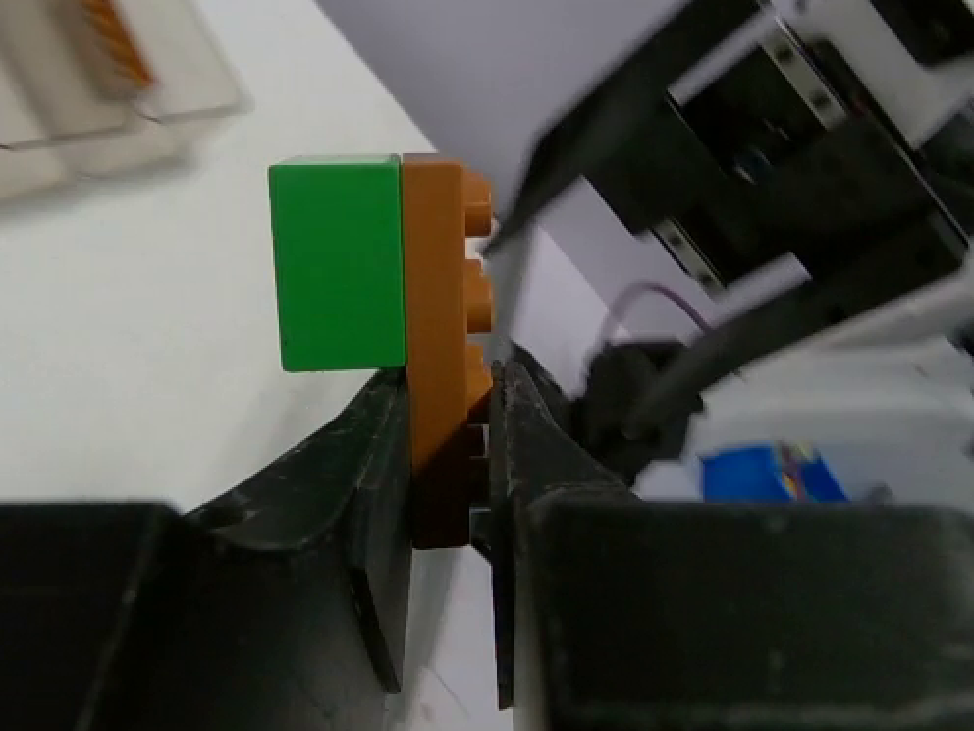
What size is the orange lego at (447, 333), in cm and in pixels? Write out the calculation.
True size ≈ 6.2 cm
Opposite edges: (447, 160), (447, 545)
Size in the image = 545 − 160 = 385 px
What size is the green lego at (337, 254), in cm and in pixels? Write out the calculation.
True size ≈ 3.3 cm
Opposite edges: (334, 158), (342, 368)
Size in the image = √((342 − 334)² + (368 − 158)²) = 210 px
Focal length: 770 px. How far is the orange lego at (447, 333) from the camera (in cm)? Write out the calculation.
Distance from the camera = focal length × true size ÷ size in the image = 770 × 6.2 ÷ 385 = 12.4 cm
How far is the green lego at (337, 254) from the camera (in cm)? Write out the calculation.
Distance from the camera = focal length × true size ÷ size in the image = 770 × 3.3 ÷ 210 = 12.1 cm
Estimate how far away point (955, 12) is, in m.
0.220
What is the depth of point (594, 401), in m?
0.540
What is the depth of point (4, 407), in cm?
31.9
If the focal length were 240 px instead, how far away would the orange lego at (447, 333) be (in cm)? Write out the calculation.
Distance from the camera = focal length × true size ÷ size in the image = 240 × 6.2 ÷ 385 = 3.9 cm
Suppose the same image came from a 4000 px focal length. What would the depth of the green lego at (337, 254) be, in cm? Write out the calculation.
Distance from the camera = focal length × true size ÷ size in the image = 4000 × 3.3 ÷ 210 = 62.9 cm
